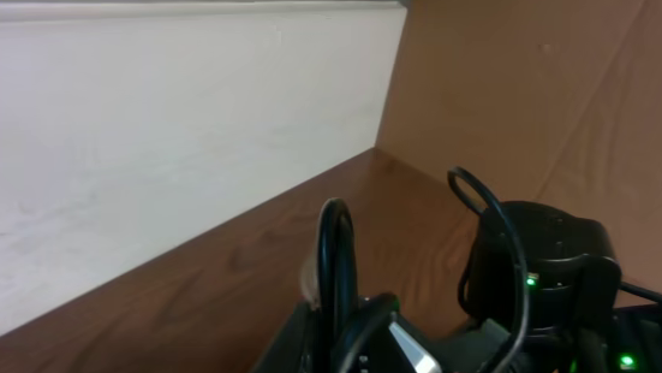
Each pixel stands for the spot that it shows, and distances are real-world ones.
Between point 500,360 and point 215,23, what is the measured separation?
1.575 feet

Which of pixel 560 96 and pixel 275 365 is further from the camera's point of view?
pixel 560 96

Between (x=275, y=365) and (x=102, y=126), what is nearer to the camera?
(x=275, y=365)

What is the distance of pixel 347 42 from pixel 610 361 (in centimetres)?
65.6

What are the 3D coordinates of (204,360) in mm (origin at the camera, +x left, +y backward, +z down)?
(156, -483, 215)

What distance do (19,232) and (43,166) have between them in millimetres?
80

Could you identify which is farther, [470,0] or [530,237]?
[470,0]

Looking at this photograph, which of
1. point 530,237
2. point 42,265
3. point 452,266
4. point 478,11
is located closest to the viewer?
point 530,237

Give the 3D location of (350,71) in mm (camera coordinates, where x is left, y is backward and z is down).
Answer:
(-39, -795, -234)

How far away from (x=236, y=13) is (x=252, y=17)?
31 millimetres

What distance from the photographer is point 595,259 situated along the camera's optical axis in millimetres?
185

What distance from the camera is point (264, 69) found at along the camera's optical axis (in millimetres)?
601

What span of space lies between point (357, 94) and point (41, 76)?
0.60m

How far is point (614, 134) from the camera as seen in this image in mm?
699

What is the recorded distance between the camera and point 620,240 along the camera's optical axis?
0.74 meters

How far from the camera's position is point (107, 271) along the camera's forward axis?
0.54 meters

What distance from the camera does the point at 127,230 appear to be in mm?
538

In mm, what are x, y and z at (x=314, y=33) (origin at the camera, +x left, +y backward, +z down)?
(28, -653, -257)

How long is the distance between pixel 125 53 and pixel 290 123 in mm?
330

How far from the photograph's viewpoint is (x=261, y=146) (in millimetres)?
681

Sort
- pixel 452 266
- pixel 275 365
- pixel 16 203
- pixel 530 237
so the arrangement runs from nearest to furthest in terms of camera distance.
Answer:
1. pixel 275 365
2. pixel 530 237
3. pixel 16 203
4. pixel 452 266

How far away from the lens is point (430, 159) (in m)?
0.95

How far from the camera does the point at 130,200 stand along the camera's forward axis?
518mm
